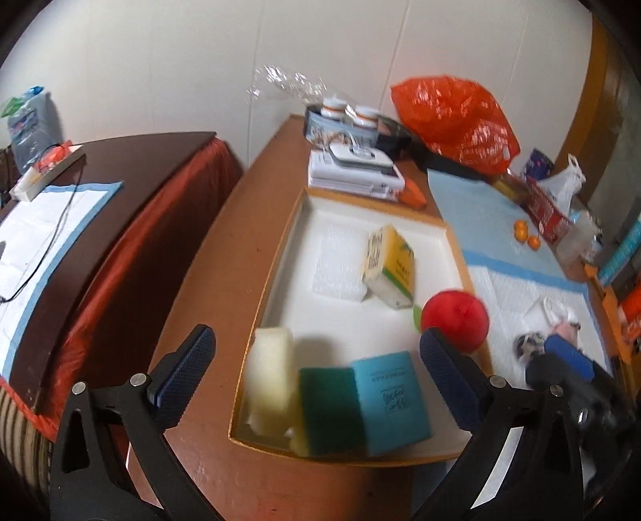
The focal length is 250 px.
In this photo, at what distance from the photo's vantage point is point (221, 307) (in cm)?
20.6

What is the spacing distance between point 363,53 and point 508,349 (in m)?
0.756

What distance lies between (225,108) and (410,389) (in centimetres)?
84.3

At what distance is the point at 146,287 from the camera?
0.388 metres

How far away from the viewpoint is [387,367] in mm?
163

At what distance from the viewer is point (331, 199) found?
318 millimetres

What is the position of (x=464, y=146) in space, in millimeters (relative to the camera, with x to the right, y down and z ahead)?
(347, -274, 460)

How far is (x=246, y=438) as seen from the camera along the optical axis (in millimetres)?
129

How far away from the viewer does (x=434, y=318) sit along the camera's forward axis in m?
0.192

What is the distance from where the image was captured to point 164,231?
440 millimetres

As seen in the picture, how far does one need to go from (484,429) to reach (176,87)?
96.4 centimetres

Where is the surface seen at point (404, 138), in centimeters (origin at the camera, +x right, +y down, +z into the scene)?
(19.0, -27.3, 47.1)

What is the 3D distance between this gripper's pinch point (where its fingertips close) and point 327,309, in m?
0.096

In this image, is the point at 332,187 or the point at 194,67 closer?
the point at 332,187

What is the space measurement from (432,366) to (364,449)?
8.6 centimetres

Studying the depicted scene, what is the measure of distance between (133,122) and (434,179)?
1038mm

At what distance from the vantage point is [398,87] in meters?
0.526

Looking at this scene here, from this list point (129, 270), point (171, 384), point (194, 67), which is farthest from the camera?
point (194, 67)

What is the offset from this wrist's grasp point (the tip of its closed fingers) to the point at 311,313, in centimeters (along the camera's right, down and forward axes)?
(-0.6, 1.1, 9.0)

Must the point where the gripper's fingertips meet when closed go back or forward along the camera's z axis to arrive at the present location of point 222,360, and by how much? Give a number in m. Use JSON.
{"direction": "forward", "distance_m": 0.044}

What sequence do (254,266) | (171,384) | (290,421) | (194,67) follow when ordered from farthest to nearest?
(194,67) → (254,266) → (290,421) → (171,384)

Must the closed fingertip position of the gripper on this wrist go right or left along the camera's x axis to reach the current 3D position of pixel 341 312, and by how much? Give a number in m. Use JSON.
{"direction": "right", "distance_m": 0.023}

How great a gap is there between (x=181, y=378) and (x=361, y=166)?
13.81 inches

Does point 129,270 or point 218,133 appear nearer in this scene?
point 129,270

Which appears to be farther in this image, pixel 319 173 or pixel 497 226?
pixel 497 226

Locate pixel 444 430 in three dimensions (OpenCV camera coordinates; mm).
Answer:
(109, 144, 155)

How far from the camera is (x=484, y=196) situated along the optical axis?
0.480m
